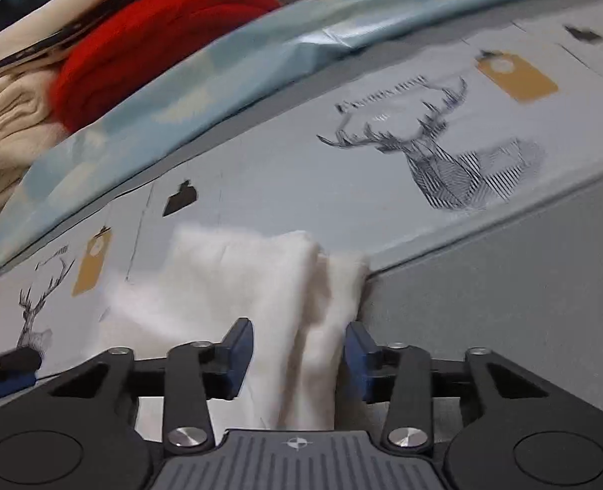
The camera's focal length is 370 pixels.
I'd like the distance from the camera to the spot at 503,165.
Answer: about 27.8 cm
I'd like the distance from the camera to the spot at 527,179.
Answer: about 25.8 cm
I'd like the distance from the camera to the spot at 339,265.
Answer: about 25.4 cm
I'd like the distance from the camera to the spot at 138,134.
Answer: about 64.7 cm
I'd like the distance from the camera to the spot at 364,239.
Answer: about 29.7 cm
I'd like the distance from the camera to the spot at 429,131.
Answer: about 34.2 cm
